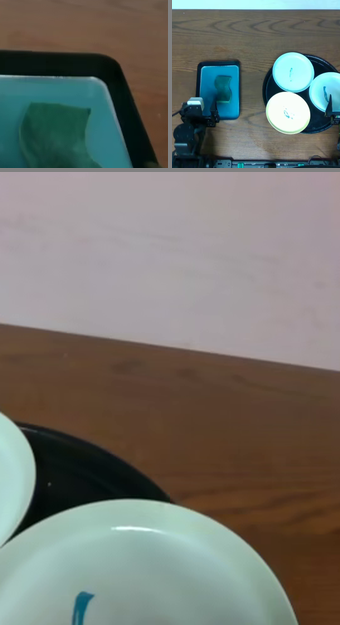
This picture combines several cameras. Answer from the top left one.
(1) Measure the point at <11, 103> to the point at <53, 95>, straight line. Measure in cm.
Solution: Just about 4.9 cm.
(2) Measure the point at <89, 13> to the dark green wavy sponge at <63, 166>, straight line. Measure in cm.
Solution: Just about 31.1 cm.
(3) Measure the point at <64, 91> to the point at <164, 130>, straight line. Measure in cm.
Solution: Just about 11.8 cm.
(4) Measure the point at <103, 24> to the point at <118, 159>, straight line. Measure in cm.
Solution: Just about 24.9 cm.
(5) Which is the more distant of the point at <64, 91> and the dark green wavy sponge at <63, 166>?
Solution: The point at <64, 91>, I'd say.
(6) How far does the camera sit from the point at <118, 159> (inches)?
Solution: Looks like 10.9 in.
